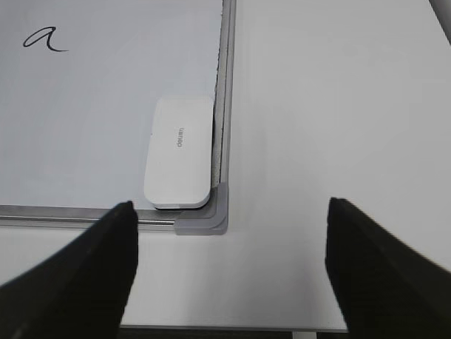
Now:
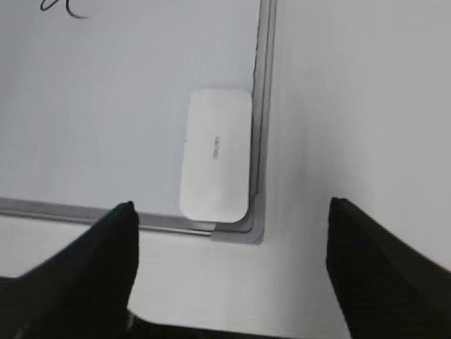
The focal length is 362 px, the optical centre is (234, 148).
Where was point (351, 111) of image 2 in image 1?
[305, 115]
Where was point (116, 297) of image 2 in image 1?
on the gripper
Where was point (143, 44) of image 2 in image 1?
[115, 69]
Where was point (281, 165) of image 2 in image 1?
[243, 161]
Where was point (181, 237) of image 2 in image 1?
[144, 230]
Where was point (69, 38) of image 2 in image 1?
[46, 66]
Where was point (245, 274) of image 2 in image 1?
[209, 262]
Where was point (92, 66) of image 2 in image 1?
[66, 87]
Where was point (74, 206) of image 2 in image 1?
[34, 205]
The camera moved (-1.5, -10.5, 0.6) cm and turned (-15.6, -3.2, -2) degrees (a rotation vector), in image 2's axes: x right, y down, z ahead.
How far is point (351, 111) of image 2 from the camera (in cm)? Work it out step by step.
In image 1: (305, 115)
Lens distortion: small
Corrected for the turn = (305, 115) rotated by (15.6, 3.2, 2) degrees = (335, 12)
Parallax in y = 12 − 111 = -99 px
Pixels from centre = 12 − 148 = -136 px
Depth = (focal length × move down − pixels from centre × move ahead) ÷ parallax = (362 × (-10.5) − (-136) × 0.6) ÷ (-99) = (-3801 − (-81.6)) ÷ (-99) = -3719.4 ÷ (-99) = 37.6 cm
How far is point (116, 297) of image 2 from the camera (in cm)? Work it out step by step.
In image 1: it moves with the camera, so can't triangulate
Estimated depth ≈ 10.0 cm
